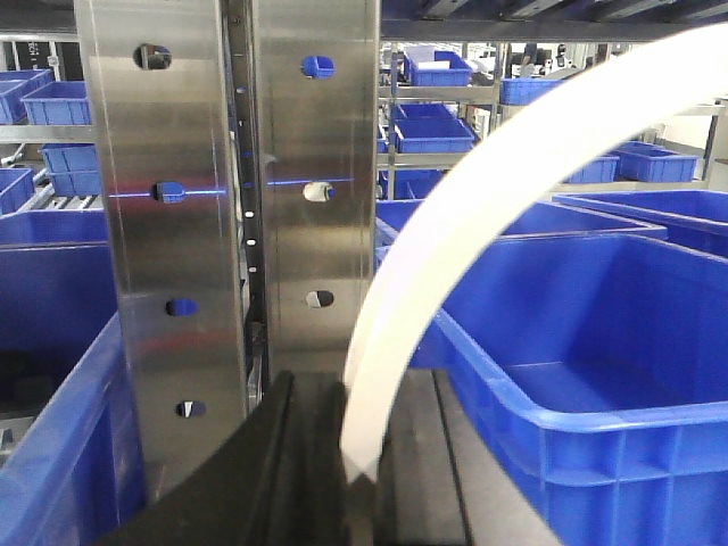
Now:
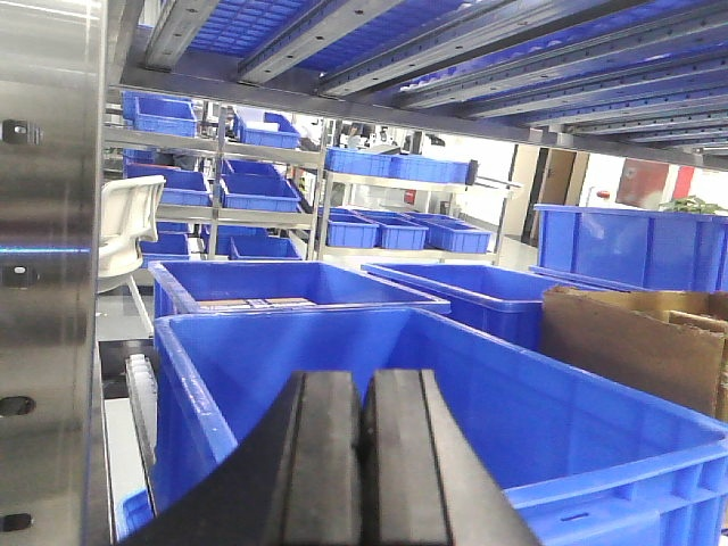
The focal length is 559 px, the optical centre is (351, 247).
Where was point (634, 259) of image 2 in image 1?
out of view
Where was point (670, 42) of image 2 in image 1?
out of view
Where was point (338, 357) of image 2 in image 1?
[543, 286]
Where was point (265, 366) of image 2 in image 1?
[471, 294]
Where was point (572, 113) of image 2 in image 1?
out of view
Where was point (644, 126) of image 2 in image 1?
out of view
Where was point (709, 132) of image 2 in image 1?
out of view
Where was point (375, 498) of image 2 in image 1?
on the gripper
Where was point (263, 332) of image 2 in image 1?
hidden
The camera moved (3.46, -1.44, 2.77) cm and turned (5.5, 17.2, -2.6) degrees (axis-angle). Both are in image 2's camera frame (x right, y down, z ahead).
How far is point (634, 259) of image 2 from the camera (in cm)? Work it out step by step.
In image 1: out of view, so can't triangulate
Depth by eye ≈ 117.9 cm
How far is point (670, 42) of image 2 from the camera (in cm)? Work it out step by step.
In image 1: out of view, so can't triangulate
Depth by eye ≈ 61.8 cm
